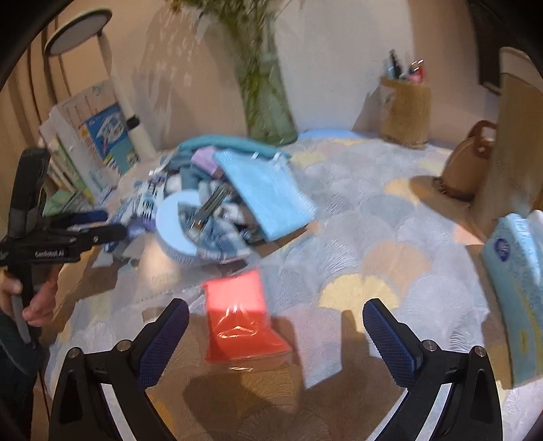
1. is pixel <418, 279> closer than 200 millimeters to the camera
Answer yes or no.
yes
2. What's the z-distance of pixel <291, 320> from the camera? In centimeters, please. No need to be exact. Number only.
13
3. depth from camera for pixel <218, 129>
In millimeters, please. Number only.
411
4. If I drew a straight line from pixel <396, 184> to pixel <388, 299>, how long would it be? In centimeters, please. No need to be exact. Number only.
14
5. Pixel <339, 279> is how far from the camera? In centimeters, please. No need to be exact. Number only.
15
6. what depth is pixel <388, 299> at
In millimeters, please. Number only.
125
